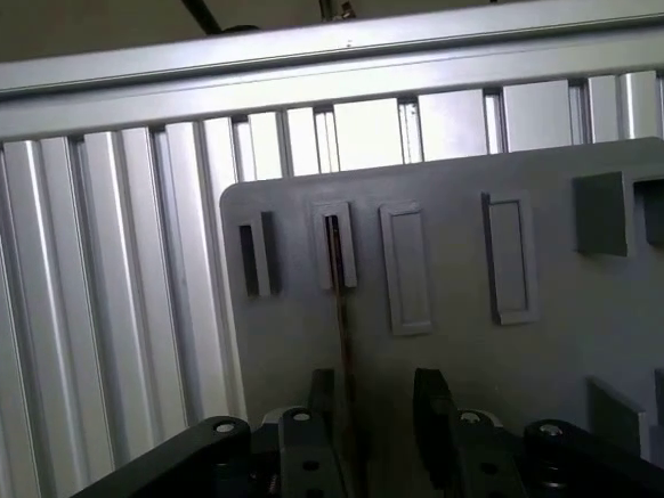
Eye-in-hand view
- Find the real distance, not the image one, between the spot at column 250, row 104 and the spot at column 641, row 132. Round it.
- 18 centimeters
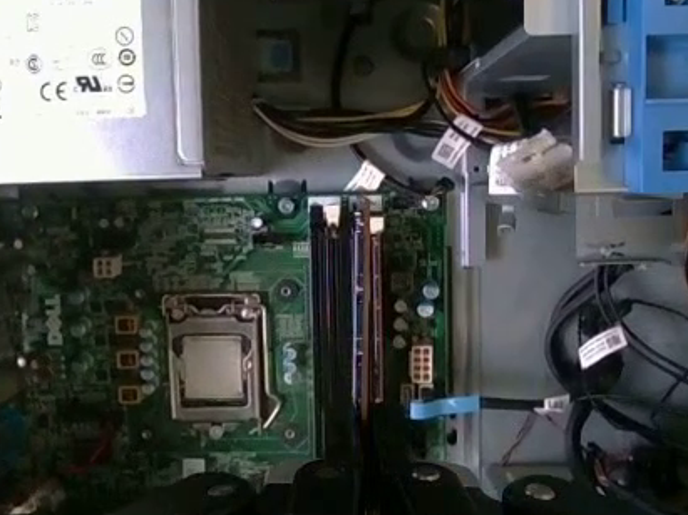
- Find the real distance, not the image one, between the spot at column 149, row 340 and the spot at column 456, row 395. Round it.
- 16 centimeters
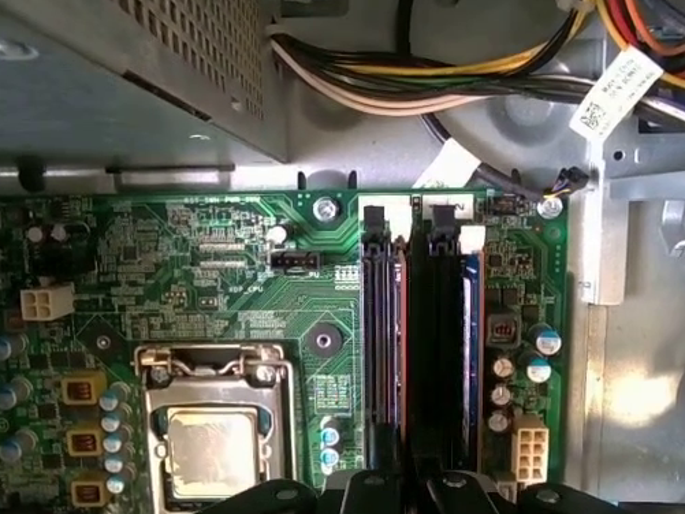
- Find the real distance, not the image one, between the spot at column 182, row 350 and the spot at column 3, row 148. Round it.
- 8 centimeters
